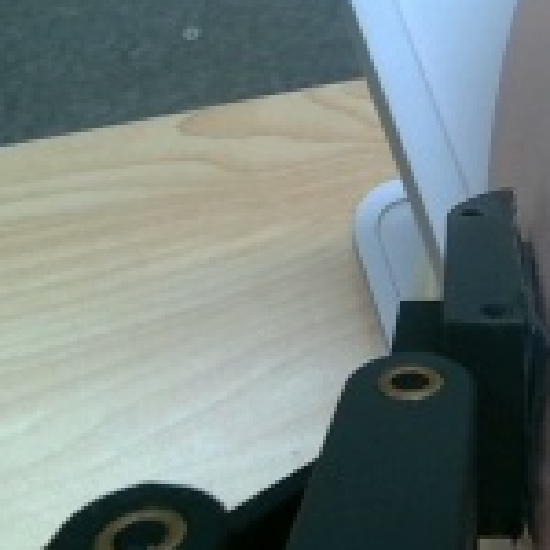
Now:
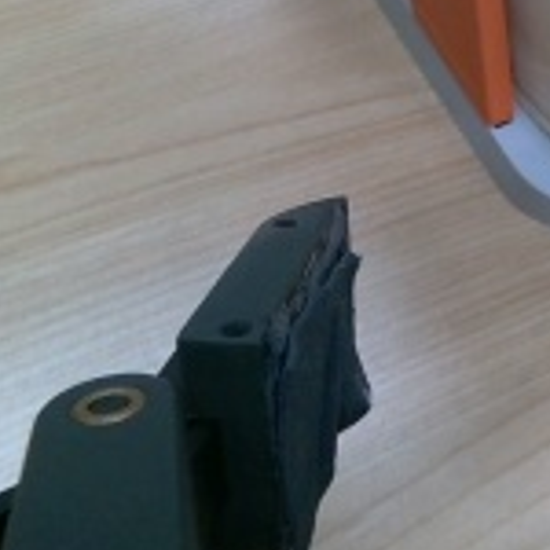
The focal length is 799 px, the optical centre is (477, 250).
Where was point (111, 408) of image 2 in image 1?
on the gripper
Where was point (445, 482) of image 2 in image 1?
out of view
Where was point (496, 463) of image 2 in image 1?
out of view
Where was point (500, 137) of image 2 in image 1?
out of view
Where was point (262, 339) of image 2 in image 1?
on the gripper
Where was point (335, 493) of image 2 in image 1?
out of view
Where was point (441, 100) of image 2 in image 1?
out of view
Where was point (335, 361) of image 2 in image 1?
on the gripper
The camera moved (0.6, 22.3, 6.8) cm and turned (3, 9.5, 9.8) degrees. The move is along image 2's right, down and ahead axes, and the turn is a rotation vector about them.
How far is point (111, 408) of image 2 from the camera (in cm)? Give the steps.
In image 1: it moves with the camera, so can't triangulate
Estimated depth ≈ 7.1 cm
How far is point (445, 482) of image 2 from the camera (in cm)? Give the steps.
In image 1: out of view, so can't triangulate
Estimated depth ≈ 16.6 cm
